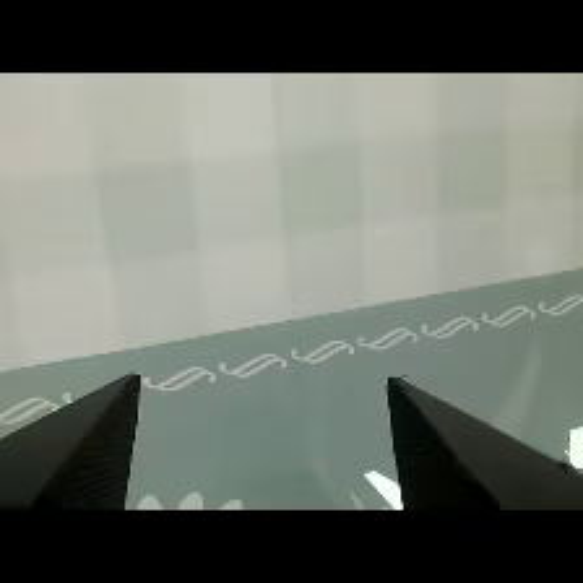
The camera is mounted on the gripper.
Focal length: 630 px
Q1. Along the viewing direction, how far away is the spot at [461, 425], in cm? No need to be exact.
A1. 10 centimeters

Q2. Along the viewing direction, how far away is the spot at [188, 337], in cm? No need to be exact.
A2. 28 centimeters

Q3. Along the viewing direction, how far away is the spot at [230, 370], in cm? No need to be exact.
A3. 29 centimeters

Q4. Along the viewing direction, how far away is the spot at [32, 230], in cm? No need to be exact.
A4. 25 centimeters

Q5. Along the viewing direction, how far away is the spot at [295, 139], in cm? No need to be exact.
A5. 27 centimeters

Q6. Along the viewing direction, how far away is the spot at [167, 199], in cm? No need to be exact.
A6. 26 centimeters

